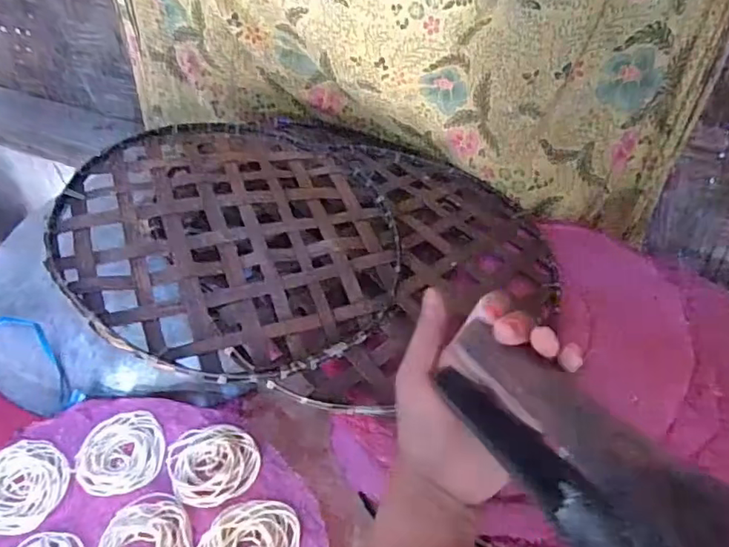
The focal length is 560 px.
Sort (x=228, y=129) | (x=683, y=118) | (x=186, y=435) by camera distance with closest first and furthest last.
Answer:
(x=186, y=435) < (x=683, y=118) < (x=228, y=129)

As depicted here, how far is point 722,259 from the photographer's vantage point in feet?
2.43

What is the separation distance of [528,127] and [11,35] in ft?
4.11

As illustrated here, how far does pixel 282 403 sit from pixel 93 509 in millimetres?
193

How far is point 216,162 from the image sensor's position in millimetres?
667

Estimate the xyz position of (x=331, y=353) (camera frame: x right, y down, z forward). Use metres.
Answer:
(-0.031, 0.075, 0.532)

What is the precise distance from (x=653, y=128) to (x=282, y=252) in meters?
0.43

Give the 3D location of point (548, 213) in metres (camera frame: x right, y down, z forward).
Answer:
(0.232, -0.076, 0.715)

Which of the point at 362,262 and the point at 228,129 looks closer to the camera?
the point at 362,262

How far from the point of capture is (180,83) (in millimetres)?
894

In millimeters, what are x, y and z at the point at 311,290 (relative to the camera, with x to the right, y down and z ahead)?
(-54, 18, 569)

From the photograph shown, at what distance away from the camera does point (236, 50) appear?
0.82 meters

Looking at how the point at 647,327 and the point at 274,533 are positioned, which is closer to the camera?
the point at 274,533

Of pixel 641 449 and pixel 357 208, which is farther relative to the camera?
pixel 357 208

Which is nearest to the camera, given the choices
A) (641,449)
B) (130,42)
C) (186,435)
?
(641,449)

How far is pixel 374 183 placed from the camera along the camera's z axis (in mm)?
703

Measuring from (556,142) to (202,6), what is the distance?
515mm

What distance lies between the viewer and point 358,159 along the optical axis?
74.6 cm

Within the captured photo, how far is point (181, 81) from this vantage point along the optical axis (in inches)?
35.11

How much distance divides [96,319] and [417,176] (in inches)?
17.20

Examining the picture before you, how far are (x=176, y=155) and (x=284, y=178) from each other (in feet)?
0.42

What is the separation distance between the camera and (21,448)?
0.50m

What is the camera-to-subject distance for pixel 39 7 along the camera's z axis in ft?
3.74
